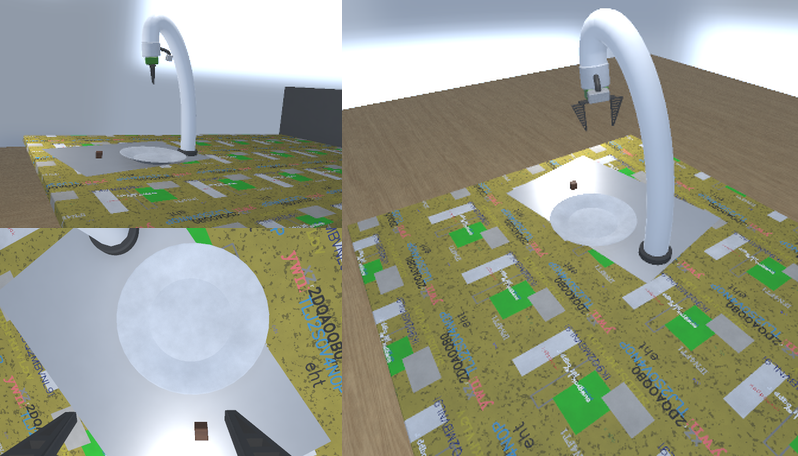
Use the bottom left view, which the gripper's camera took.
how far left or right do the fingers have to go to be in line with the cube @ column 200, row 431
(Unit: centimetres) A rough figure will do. I'd say 6 centimetres right.
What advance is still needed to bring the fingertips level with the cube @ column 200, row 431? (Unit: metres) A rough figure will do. 0.24 metres along the approach axis.
